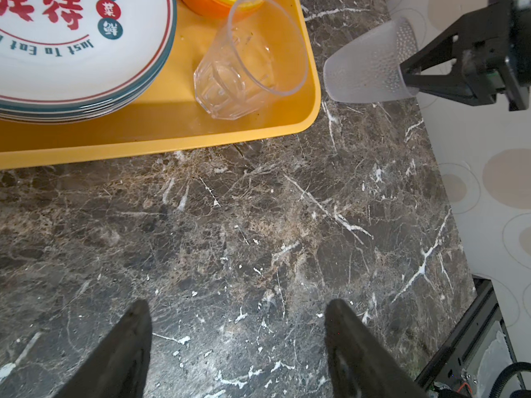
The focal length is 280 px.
### Work out how far the gripper fingertips are from the cup near (243, 83).
(A) 6.5 inches
(B) 4.3 inches
(A)

